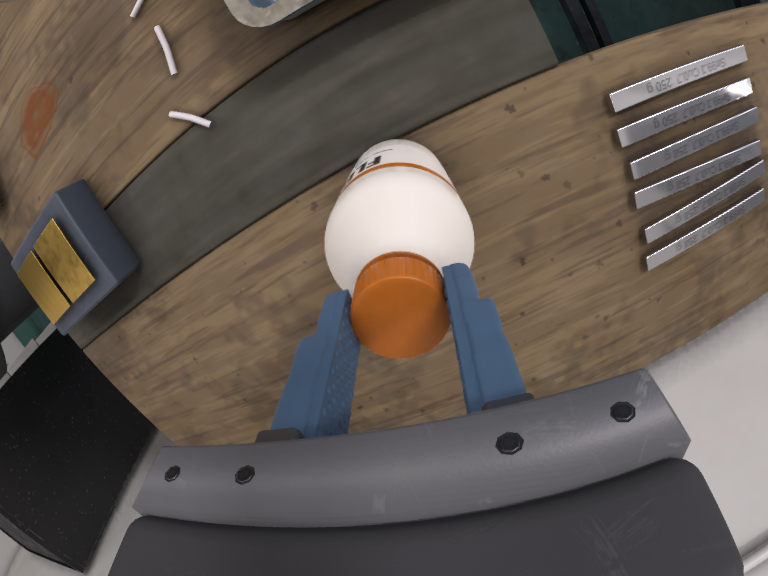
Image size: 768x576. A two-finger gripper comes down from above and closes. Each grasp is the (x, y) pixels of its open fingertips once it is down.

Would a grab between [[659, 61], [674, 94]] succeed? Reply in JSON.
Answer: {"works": true}

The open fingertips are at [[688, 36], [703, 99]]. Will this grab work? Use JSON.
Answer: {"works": false, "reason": "blocked"}

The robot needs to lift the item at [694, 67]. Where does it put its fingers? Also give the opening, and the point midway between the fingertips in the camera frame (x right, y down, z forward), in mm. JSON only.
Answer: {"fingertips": [[669, 59], [681, 91]], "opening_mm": 33, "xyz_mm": [271, -197, 241]}

